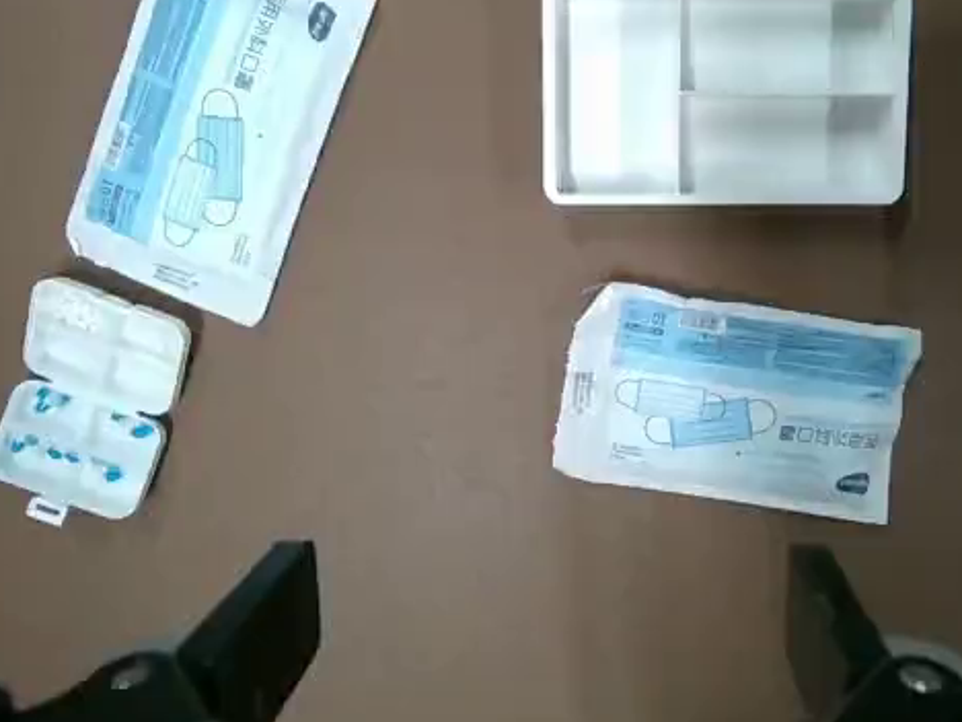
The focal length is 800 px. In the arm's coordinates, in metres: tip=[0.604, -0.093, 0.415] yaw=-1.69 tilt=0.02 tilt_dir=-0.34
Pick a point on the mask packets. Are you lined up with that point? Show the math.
Mask packets: pixel (738, 402)
Where the gripper would land: (594, 310)
Gap right in the picture ≈ 0.100 m
Gap up in the picture ≈ -0.065 m
Picture right, in the arm's axes = (cos(yaw), sin(yaw)) = (cos(-1.69), sin(-1.69)) = (-0.119, -0.993)
Picture up, in the arm's axes = (-sin(yaw), cos(yaw)) = (0.993, -0.119)
Move = gap right · picture right + gap up · picture up = 0.100 · (-0.119, -0.993) + (-0.065) · (0.993, -0.119) = (-0.076, -0.092) m
Goal = tip + move = (0.604, -0.093) + (-0.076, -0.092) = (0.528, -0.185) m
Distance to move = √((-0.076)² + (-0.092)²) = 0.119 m
Lined up (within 0.02 m)? 0.119 ≥ 0.02, so no
